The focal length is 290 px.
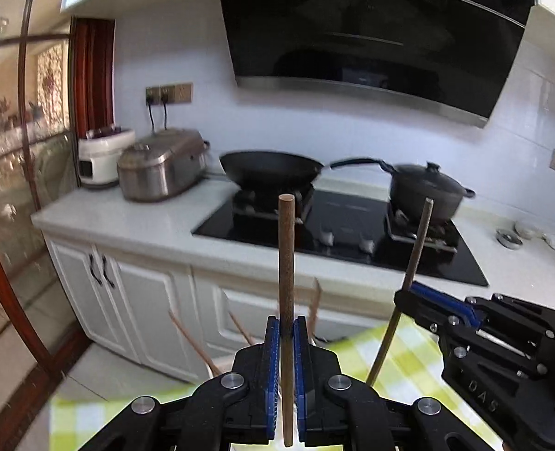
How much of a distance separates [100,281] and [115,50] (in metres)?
1.11

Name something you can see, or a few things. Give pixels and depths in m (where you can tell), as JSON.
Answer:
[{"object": "wok", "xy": [271, 166]}, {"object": "rice cooker", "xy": [163, 170], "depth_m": 0.868}, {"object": "brown chopstick", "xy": [286, 274], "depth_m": 0.111}, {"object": "white cabinets", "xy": [119, 284], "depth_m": 0.832}, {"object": "lidded pot", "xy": [429, 187], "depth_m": 0.655}]

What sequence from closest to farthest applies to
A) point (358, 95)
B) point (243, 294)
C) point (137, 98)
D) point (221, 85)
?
point (243, 294) < point (358, 95) < point (221, 85) < point (137, 98)

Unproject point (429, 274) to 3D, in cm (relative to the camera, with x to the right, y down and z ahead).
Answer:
(36.2, 11.0, 60.0)

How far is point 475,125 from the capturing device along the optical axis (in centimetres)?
77.7

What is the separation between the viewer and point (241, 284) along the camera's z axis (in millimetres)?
686

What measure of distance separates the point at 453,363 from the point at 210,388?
0.11 meters

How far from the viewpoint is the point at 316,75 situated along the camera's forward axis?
0.84 m

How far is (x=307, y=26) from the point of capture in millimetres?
694

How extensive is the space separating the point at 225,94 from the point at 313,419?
117.0cm

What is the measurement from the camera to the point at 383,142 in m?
0.98

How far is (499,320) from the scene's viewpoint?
0.13 meters

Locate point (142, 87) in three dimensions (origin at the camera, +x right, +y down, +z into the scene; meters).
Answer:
(-0.628, -0.657, 1.111)

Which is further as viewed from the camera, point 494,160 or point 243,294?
point 494,160

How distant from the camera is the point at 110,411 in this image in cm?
34.7

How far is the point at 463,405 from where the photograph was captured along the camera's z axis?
372mm

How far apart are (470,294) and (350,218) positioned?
1.377 ft

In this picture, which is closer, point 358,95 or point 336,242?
point 336,242
